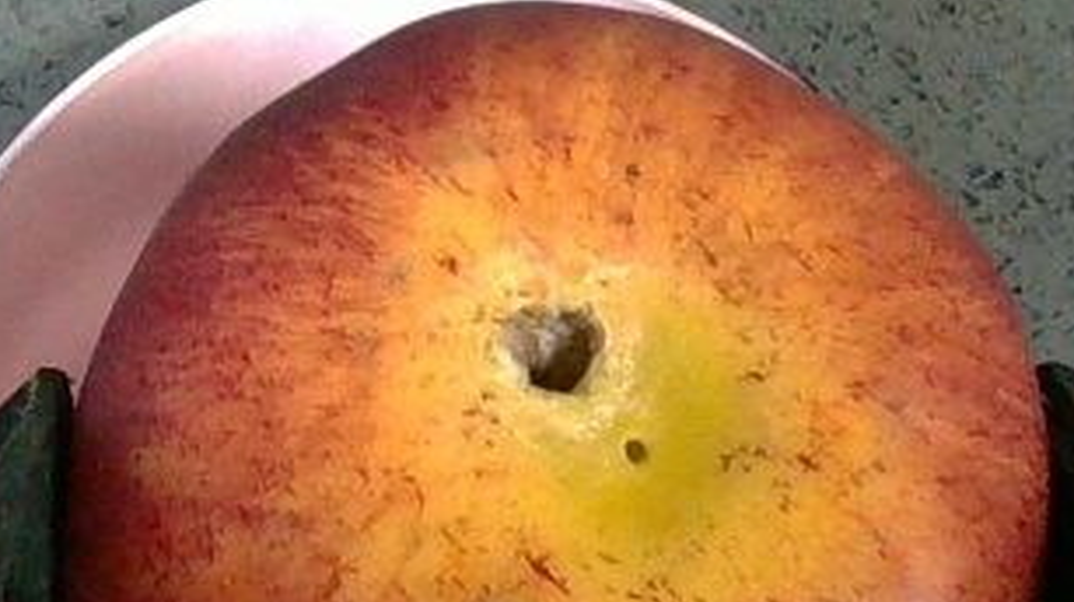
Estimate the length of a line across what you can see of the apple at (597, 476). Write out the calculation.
Real span: about 6.1 cm
Edges: (68, 476), (1044, 476)
Apparent span = 1044 - 68 = 976 px
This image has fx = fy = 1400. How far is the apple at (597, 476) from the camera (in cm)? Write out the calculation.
Depth = focal length * real span / apparent span = 1400 * 6.1 / 976 = 8.8 cm
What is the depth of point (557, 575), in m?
0.078
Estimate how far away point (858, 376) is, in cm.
8.4
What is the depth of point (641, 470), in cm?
8.1
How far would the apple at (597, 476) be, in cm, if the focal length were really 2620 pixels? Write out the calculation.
Depth = focal length * real span / apparent span = 2620 * 6.1 / 976 = 16.4 cm
